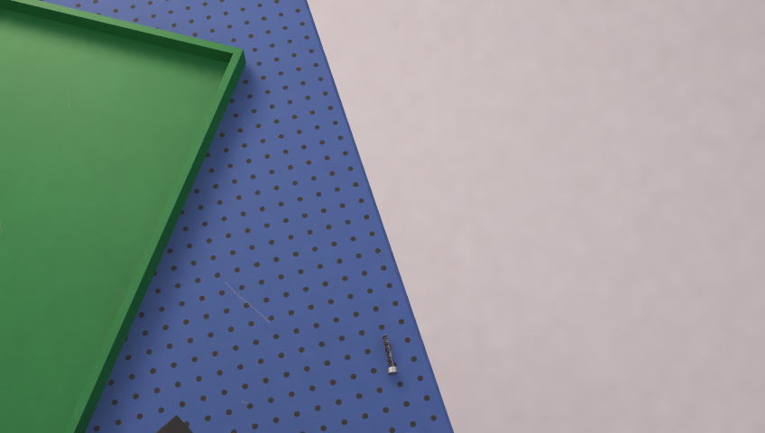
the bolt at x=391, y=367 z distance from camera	0.55 m
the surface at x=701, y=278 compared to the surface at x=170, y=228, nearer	The surface at x=170, y=228
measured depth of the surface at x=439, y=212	1.47 m
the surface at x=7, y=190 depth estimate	0.60 m
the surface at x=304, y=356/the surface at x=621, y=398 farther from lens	The surface at x=621, y=398
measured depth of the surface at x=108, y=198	0.60 m
